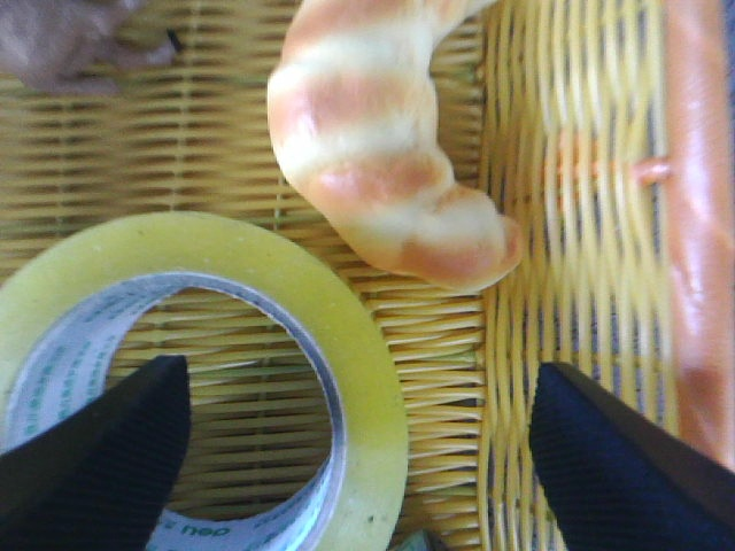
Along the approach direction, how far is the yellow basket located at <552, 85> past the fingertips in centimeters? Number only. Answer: 7.8
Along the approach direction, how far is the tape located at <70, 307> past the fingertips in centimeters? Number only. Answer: 2.8
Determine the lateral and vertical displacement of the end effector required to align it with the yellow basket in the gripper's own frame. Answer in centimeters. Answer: right by 5.2 / up by 6.1
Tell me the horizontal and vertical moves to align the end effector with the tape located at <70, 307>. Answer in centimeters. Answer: left by 7.5 / up by 1.2
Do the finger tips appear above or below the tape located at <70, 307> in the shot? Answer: below
